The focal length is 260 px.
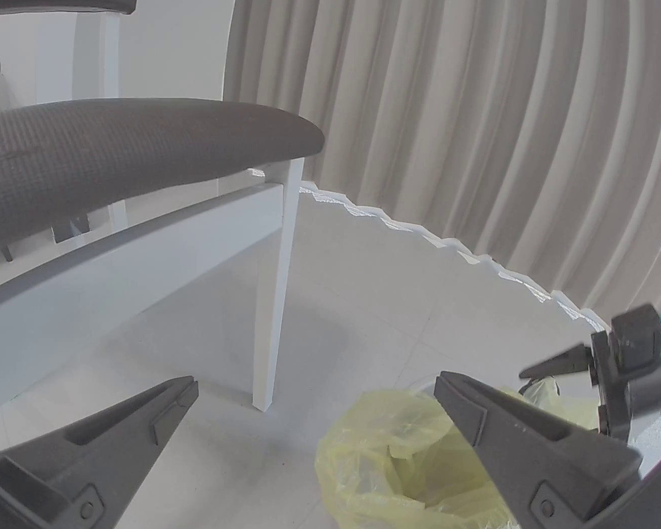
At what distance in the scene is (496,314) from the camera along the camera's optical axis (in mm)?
830

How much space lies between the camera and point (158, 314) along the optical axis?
53.2cm

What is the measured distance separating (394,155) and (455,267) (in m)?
0.621

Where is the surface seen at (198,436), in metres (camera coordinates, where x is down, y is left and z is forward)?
(0.282, 0.207, 0.350)

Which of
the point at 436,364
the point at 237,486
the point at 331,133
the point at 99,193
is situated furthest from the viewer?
the point at 331,133

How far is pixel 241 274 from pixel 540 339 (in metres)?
1.007

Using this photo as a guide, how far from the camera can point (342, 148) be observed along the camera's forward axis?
4.464 feet

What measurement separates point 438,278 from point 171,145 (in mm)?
989

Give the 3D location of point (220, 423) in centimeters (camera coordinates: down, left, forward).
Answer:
(27.0, 18.0, 37.9)

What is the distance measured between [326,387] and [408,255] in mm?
721

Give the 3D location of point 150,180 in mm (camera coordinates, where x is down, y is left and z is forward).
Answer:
(-30, 65, 80)

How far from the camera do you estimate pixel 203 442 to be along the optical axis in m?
0.344

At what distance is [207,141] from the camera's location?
0.326 feet

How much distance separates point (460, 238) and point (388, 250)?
438 millimetres

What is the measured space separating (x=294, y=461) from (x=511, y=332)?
0.761 meters

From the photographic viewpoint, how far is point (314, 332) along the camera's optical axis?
611mm

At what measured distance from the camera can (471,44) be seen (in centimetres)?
86.5

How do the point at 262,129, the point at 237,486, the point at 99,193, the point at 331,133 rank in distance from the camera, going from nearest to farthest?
the point at 99,193
the point at 262,129
the point at 237,486
the point at 331,133

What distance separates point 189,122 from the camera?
0.093 m

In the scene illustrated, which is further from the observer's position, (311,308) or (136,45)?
(136,45)

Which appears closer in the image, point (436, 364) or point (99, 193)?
point (99, 193)

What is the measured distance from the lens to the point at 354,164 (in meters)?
1.362

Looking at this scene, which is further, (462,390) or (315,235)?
(315,235)
